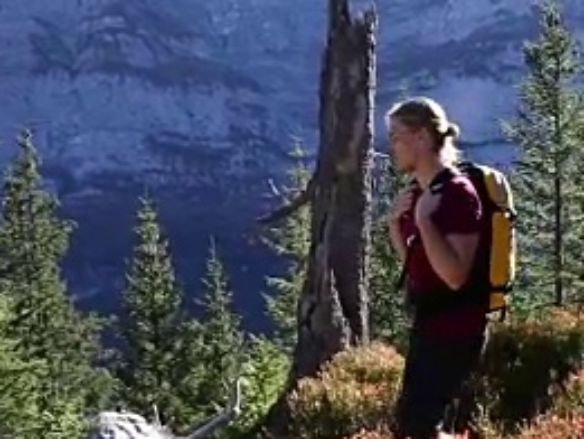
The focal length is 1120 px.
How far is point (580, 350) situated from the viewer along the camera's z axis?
10569 mm

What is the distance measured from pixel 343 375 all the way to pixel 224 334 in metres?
38.3

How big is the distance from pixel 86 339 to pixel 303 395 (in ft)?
148

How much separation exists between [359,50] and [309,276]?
272 cm

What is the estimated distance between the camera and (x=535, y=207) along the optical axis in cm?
3209

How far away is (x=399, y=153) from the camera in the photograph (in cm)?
639

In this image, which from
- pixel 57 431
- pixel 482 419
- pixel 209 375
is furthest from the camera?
pixel 209 375

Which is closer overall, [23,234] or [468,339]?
[468,339]

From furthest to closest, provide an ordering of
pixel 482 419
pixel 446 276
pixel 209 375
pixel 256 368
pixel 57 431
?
pixel 209 375, pixel 57 431, pixel 256 368, pixel 482 419, pixel 446 276

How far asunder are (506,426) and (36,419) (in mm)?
21966

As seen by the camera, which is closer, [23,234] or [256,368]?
[256,368]

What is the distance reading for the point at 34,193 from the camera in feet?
150

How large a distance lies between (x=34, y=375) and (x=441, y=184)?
27703 mm

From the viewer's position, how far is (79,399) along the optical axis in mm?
40855

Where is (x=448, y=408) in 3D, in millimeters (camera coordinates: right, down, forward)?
(1002, 1211, 7073)

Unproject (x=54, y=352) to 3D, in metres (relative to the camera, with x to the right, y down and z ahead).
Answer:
(-9.52, 5.40, 46.11)

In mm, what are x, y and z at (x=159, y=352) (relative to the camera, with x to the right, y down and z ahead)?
(-4784, 4870, 41288)

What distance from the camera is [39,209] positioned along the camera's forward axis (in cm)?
4609

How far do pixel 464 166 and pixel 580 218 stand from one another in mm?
25942

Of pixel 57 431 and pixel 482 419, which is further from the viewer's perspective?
pixel 57 431

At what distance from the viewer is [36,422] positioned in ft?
95.0

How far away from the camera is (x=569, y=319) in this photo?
37.0 ft

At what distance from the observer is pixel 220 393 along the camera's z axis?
41.6 meters
